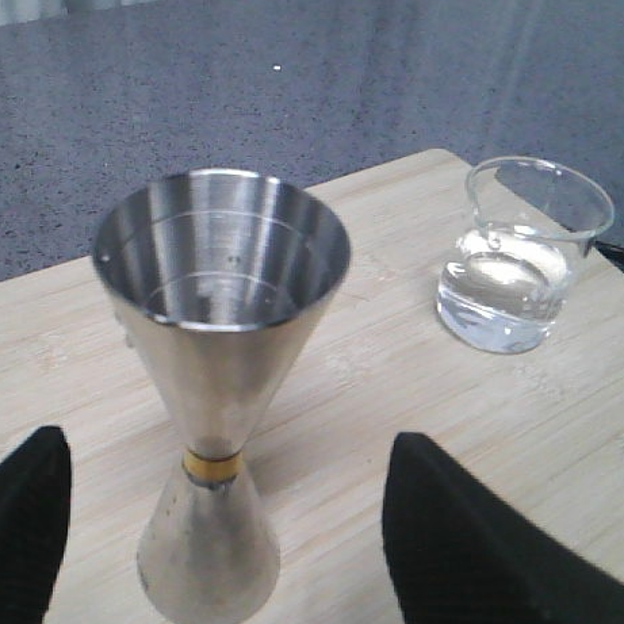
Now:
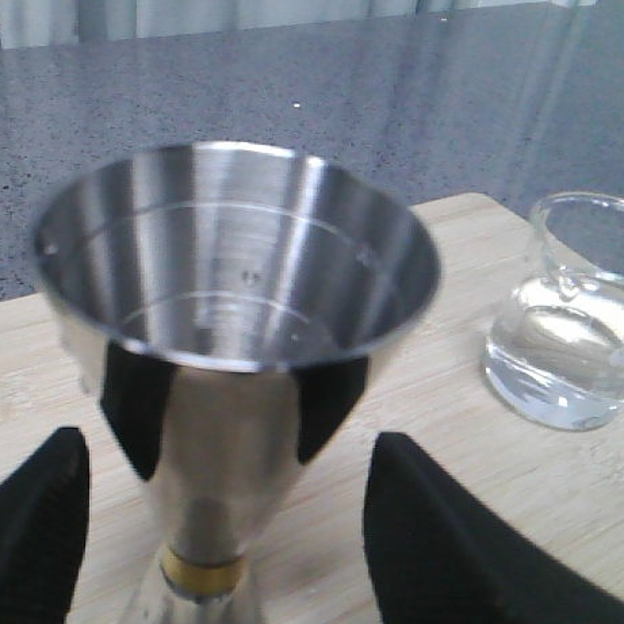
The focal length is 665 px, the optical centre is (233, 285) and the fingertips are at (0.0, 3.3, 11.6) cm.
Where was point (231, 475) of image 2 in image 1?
[227, 400]
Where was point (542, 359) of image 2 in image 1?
[483, 297]
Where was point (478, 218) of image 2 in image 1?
[439, 172]
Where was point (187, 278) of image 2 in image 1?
[190, 263]
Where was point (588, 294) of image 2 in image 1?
[520, 240]
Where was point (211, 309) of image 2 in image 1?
[208, 283]
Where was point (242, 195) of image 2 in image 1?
[226, 204]
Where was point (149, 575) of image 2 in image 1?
[175, 473]
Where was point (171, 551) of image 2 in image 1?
[190, 452]
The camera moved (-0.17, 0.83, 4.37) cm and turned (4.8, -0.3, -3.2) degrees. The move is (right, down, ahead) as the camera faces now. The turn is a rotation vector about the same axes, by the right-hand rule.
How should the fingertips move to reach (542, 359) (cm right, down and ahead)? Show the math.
In image 1: (483, 297)
Lens distortion: small
With the camera's turn undone = (483, 297) rotated by (-4.8, 0.3, 3.2) degrees = (486, 367)
Parallax in x = 486 - 542 = -56 px
Pixels from centre = 486 - 233 = 253 px
Depth = (focal length * move right - pixels from centre * move ahead) / parallax = (665 * (-0.17) - 253 * 4.37) / (-56) = (-113.05 - 1105.61) / (-56) = -1218.66 / (-56) = 21.8 cm
Right of the camera = (x - centre x) * depth / focal length = (542 - 233) * 21.8 / 665 = 10.1 cm
Down from the camera = (y - centre y) * depth / focal length = (359 - 285) * 21.8 / 665 = 2.4 cm
Offset = (right, down, depth) - fingertips = (10.1, 2.4, 21.8) - (0.0, 3.3, 11.6) = (10.1, -0.9, 10.2) cm
If I closed now, would that point be between the fingertips? no
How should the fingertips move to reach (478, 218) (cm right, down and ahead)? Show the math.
In image 1: (439, 172)
Lens distortion: small
With the camera's turn undone = (439, 172) rotated by (-4.8, 0.3, 3.2) degrees = (445, 240)
Parallax in x = 445 - 478 = -33 px
Pixels from centre = 445 - 233 = 212 px
Depth = (focal length * move right - pixels from centre * move ahead) / parallax = (665 * (-0.17) - 212 * 4.37) / (-33) = (-113.05 - 926.44) / (-33) = -1039.49 / (-33) = 31.5 cm
Right of the camera = (x - centre x) * depth / focal length = (478 - 233) * 31.5 / 665 = 11.6 cm
Down from the camera = (y - centre y) * depth / focal length = (218 - 285) * 31.5 / 665 = -3.2 cm
Offset = (right, down, depth) - fingertips = (11.6, -3.2, 31.5) - (0.0, 3.3, 11.6) = (11.6, -6.5, 19.9) cm
If I closed now, would that point be between the fingertips? no
